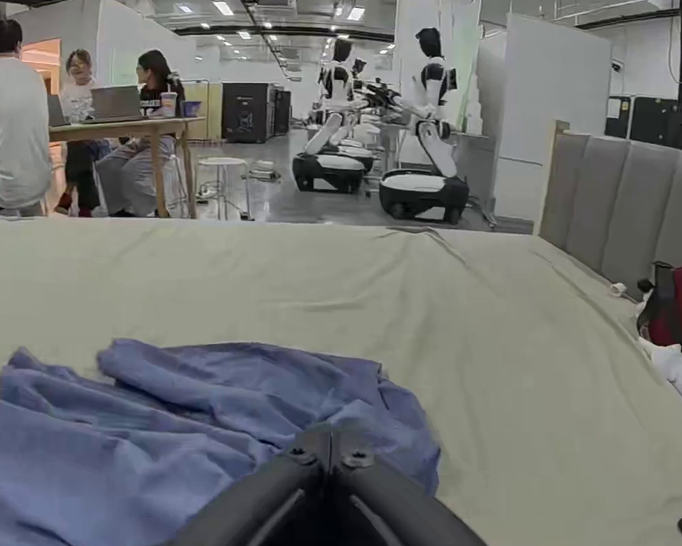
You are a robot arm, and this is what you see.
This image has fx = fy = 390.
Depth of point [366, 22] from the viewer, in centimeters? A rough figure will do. 686 cm
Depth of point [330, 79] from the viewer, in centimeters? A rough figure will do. 334 cm
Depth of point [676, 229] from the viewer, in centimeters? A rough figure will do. 59 cm
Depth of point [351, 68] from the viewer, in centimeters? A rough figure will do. 349 cm
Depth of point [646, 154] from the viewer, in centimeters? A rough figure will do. 67 cm
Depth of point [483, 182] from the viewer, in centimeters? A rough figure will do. 319 cm
